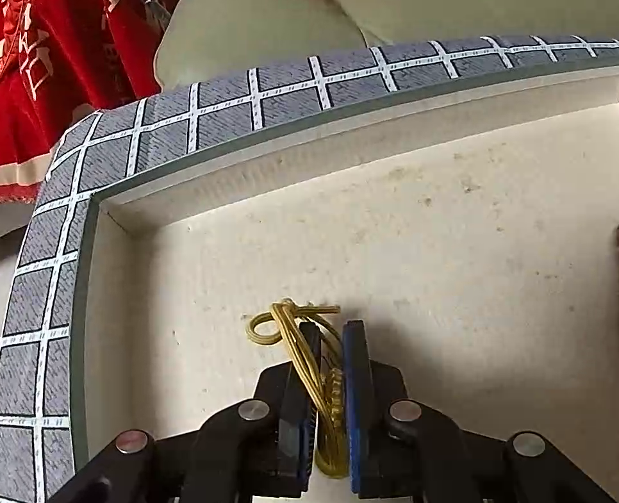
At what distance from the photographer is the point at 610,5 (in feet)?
1.25

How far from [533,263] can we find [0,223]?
1057 mm

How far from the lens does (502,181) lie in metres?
0.16

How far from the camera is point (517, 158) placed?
0.16 meters

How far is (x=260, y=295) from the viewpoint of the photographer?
151mm

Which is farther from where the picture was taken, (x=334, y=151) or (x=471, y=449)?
(x=334, y=151)

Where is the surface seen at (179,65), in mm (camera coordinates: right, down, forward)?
(-152, -211, 400)

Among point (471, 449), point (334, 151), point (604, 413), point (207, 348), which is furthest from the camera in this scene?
point (334, 151)

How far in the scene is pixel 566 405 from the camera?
105 millimetres

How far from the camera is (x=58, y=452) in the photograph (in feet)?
0.42

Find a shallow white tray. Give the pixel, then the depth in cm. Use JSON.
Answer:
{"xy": [458, 191], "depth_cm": 15.7}

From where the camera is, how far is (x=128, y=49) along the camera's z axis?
1.726ft

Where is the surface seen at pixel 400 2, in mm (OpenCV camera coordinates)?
(119, -336, 447)

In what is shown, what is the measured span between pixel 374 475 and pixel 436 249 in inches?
3.94

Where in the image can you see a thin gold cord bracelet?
(295,329)

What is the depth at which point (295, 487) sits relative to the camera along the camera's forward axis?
0.07 m

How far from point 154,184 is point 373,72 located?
0.465 feet

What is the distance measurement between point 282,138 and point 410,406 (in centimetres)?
11.5

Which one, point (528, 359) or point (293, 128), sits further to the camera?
point (293, 128)
